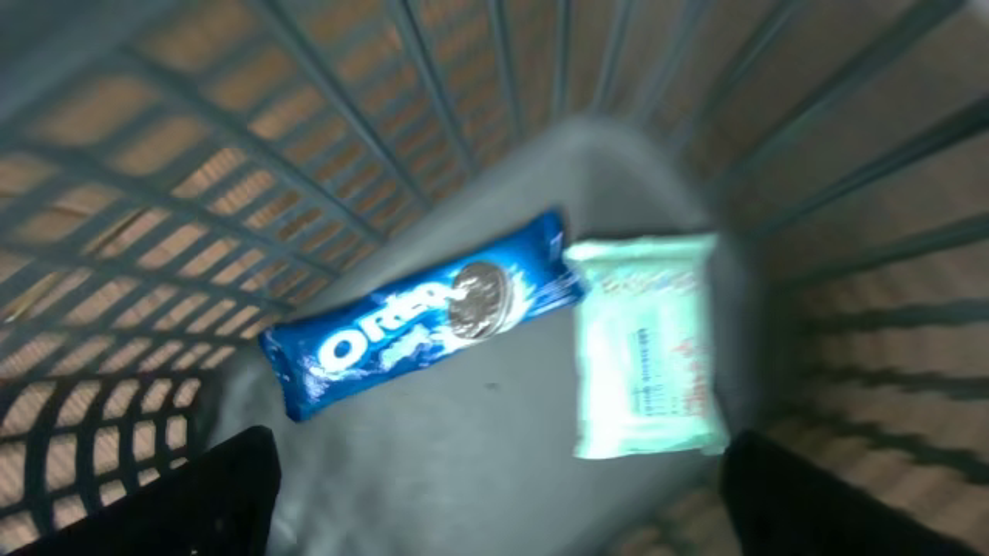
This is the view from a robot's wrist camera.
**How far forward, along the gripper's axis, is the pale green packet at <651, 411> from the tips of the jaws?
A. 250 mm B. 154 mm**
B

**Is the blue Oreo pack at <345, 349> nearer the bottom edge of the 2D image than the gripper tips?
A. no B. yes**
A

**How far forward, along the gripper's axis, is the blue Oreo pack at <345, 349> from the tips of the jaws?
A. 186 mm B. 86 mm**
A

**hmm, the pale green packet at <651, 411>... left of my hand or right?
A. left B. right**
B

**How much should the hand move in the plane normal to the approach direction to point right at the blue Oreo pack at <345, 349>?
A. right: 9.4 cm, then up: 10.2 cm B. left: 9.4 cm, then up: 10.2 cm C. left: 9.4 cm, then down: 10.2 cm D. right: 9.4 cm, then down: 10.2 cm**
C

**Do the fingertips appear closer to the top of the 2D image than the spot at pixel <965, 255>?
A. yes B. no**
B

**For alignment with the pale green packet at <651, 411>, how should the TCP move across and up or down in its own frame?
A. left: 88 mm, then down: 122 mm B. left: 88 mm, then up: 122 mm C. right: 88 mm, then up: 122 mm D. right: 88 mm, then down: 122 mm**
D

